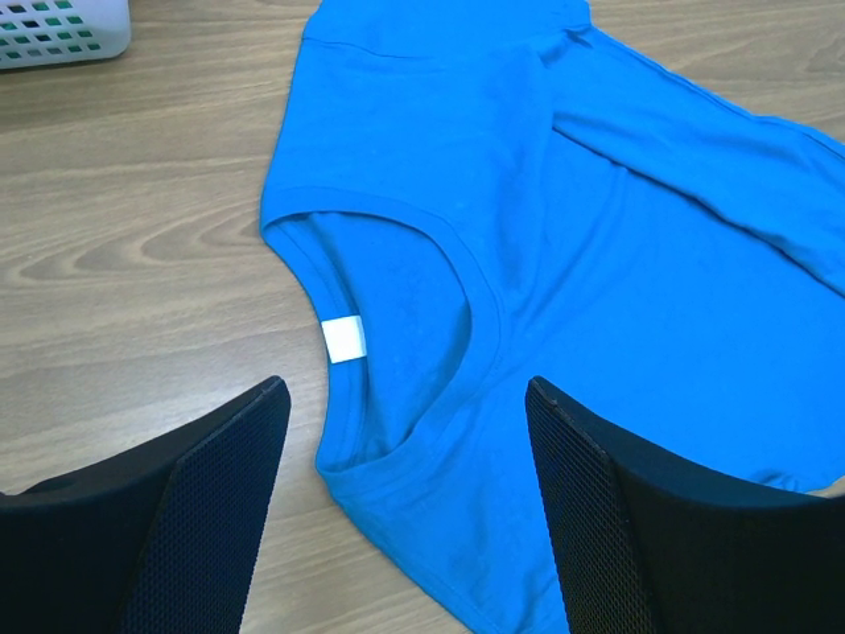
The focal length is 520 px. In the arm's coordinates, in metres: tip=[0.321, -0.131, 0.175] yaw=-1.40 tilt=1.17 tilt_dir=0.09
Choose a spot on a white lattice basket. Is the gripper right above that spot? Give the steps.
White lattice basket: at (50, 32)
Where the gripper would land: (365, 431)
Error right in the picture ≈ -0.180 m
Error up in the picture ≈ 0.208 m
Picture right, in the arm's axes = (cos(yaw), sin(yaw)) = (cos(-1.40), sin(-1.40)) = (0.170, -0.985)
Picture up, in the arm's axes = (-sin(yaw), cos(yaw)) = (0.985, 0.170)
Move = error right × picture right + error up × picture up = -0.180 × (0.170, -0.985) + 0.208 × (0.985, 0.170) = (0.174, 0.213) m
New position = tip + move = (0.321, -0.131) + (0.174, 0.213) = (0.495, 0.082) m
Length of the move = √(0.174² + 0.213²) = 0.275 m
Lined up (within 0.02 m)? 0.275 ≥ 0.02, so no
